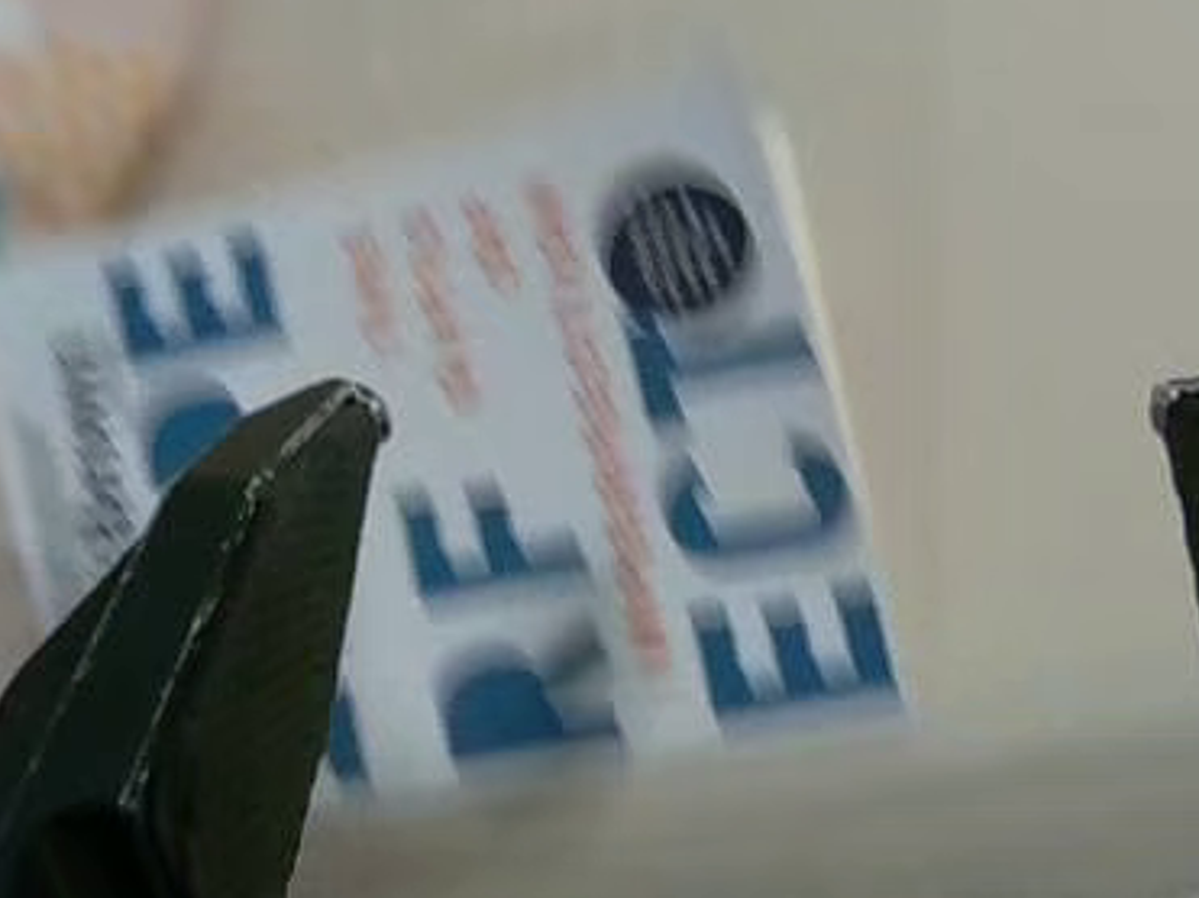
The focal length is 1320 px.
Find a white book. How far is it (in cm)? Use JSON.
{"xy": [457, 450], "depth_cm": 29.9}
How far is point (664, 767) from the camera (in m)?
0.297
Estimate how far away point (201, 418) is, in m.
0.309
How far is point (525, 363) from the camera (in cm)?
29.5
